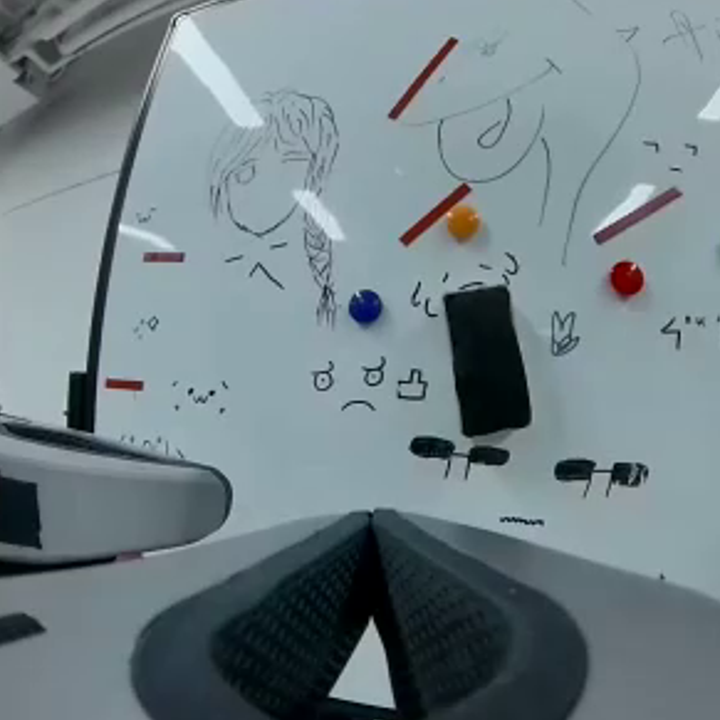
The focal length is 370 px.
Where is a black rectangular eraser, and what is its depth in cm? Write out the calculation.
Pixel: (486, 355)
Edges: (474, 291), (498, 432)
Size in the image = sqrt((498 - 474)**2 + (432 - 291)**2) = 143 px
Actual size ~ 10.9 cm
Distance from the camera = focal length * actual size / size in the image = 370 * 10.9 / 143 = 28.2 cm
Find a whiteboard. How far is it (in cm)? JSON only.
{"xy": [228, 251], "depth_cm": 37.0}
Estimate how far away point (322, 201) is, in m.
0.35
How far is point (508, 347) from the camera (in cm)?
26.9
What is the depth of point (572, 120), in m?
0.31
